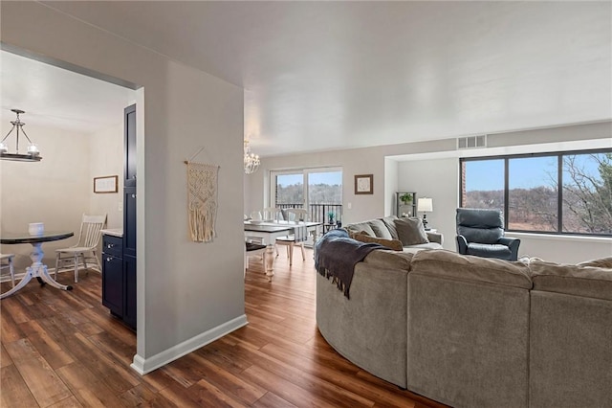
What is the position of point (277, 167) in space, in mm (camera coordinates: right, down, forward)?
(-745, -972, 7617)

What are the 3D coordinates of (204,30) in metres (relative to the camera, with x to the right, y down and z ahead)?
(-0.67, -1.14, 1.90)

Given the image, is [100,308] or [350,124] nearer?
[100,308]

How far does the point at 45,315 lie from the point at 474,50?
4.74m

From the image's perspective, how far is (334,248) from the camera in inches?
96.5

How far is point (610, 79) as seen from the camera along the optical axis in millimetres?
2723

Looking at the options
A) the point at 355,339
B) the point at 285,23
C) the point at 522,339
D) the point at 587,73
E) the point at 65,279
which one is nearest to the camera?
the point at 522,339

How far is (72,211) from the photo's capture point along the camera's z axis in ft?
16.3

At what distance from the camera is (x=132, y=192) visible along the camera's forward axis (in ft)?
8.59

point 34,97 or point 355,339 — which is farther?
point 34,97

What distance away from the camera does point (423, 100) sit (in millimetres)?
3314

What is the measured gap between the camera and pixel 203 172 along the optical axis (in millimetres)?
2521

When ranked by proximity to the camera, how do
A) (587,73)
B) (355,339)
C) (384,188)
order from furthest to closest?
1. (384,188)
2. (587,73)
3. (355,339)

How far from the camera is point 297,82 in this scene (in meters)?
2.82

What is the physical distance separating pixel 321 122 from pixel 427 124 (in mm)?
1611

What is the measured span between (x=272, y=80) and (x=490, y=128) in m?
3.76

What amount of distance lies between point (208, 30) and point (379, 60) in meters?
1.32

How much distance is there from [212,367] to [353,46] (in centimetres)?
260

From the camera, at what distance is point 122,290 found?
9.23 feet

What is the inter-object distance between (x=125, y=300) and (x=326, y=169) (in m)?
5.11

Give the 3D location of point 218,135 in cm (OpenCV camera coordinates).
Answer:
(-81, -63, 267)

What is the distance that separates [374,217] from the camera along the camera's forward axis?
6160mm

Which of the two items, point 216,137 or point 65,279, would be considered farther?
point 65,279
